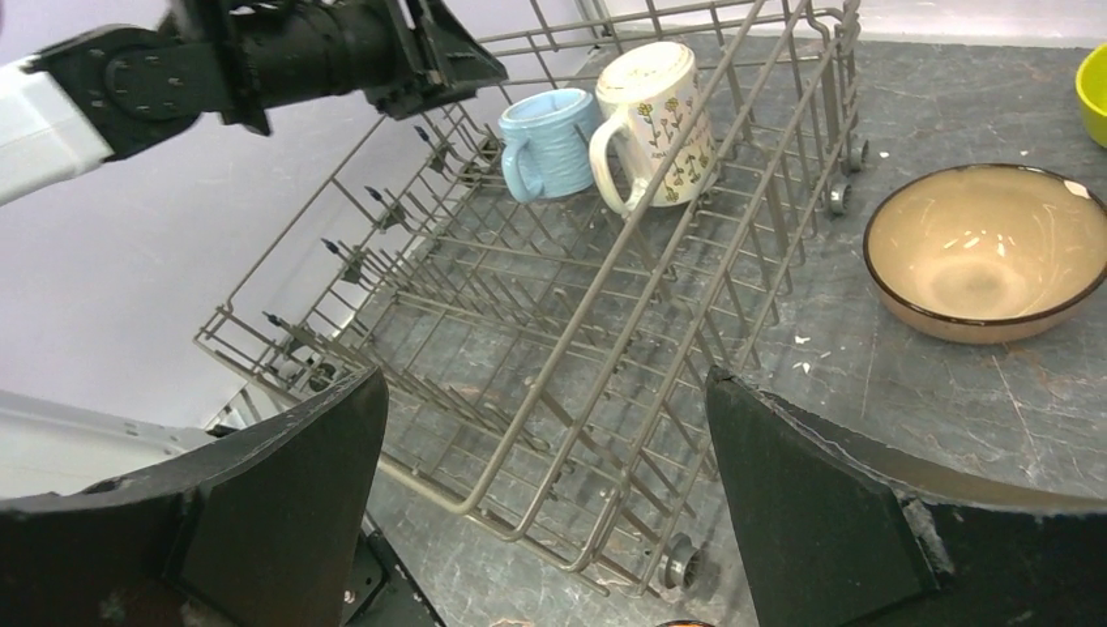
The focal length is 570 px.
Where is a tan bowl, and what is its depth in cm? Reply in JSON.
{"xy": [986, 235], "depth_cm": 39.4}
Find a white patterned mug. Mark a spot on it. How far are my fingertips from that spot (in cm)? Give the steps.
Where the fingertips would meet: pixel (544, 379), depth ≈ 15.0 cm
White patterned mug: pixel (648, 88), depth ≈ 45.1 cm
Forward = object depth − fingertip depth = 45.1 − 15.0 = 30.1 cm
Right of the fingertips ≈ 8.0 cm
Down from the fingertips ≈ -19.9 cm
Straight-line distance = √(forward² + right² + down²) = √(30.1² + 8.0² + (-19.9)²) = 37.0 cm
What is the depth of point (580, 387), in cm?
51.7
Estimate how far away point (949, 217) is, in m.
0.401
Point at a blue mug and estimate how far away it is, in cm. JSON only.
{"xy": [551, 123], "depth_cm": 54.7}
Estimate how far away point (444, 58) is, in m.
0.415
